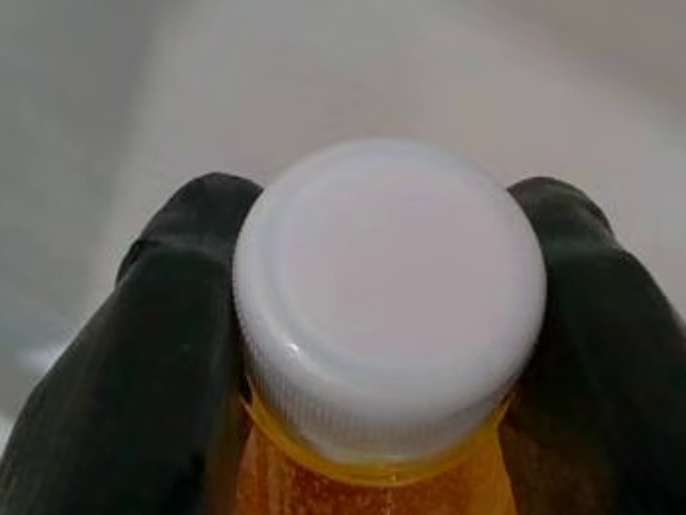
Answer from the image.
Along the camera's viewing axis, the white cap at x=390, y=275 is 0.070 meters out.
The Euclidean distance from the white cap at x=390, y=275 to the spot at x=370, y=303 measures 0.003 meters.
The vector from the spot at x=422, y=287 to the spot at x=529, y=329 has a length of 0.010 meters.
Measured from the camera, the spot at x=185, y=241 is 0.075 meters away.
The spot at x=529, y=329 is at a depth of 0.071 meters.
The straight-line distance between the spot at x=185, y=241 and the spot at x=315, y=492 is 0.030 meters.
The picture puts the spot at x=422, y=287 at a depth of 0.070 meters.
